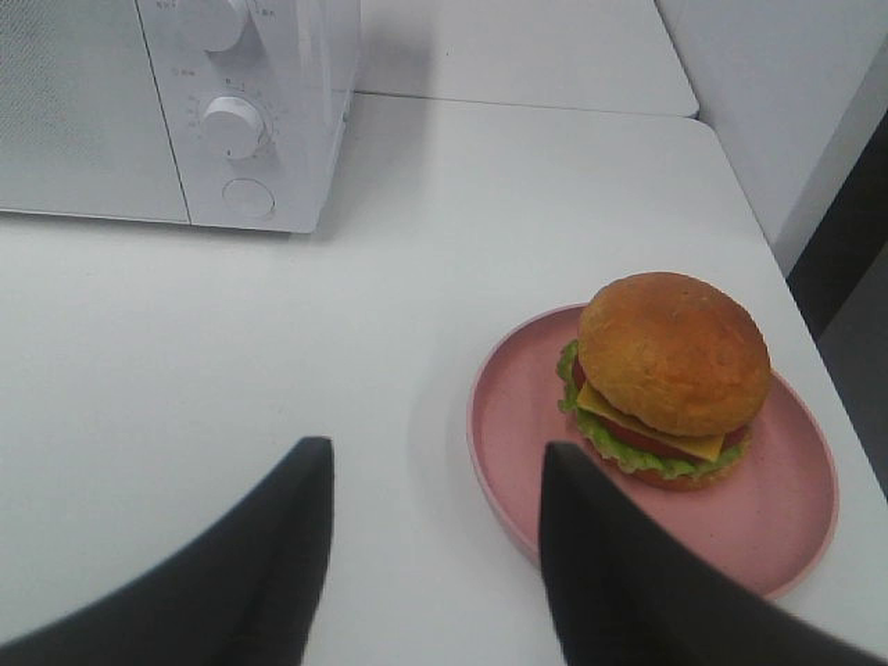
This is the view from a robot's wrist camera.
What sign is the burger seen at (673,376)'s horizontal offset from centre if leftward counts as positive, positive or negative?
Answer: Negative.
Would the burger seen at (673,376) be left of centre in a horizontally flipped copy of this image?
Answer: Yes.
